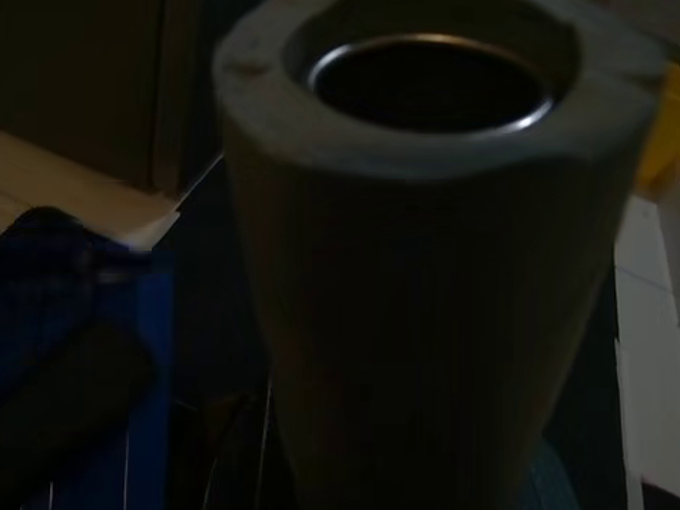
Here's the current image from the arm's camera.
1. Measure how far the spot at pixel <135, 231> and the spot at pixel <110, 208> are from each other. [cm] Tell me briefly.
The distance is about 7.2 cm.
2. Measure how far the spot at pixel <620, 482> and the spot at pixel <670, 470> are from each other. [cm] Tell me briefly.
The distance is about 12.2 cm.
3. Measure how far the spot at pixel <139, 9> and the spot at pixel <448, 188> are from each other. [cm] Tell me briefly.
The distance is about 94.1 cm.
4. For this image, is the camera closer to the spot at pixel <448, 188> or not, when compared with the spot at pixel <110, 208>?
yes
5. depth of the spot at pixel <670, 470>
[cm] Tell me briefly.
I'd say 105.3 cm.
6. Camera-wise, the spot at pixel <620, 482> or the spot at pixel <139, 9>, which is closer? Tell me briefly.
The spot at pixel <139, 9>, it seems.
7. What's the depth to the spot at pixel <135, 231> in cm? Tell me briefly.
104.0 cm, roughly.
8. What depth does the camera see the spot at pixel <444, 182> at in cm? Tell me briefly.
3.9 cm from the camera.
